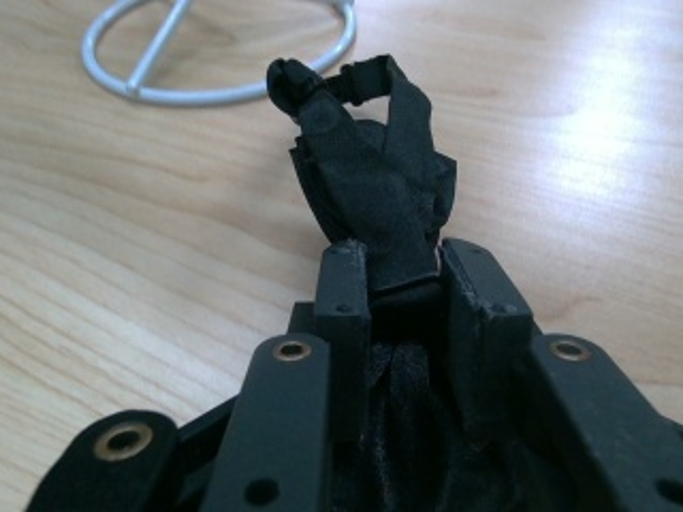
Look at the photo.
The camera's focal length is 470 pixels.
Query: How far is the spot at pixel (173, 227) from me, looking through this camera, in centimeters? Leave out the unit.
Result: 15.9
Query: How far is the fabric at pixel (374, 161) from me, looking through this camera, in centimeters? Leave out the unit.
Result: 11.8
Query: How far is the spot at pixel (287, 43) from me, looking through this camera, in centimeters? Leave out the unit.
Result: 23.1
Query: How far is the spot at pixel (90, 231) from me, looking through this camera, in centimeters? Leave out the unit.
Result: 16.0
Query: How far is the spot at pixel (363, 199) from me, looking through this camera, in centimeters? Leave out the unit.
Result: 11.2
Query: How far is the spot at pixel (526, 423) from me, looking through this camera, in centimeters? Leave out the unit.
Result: 7.0
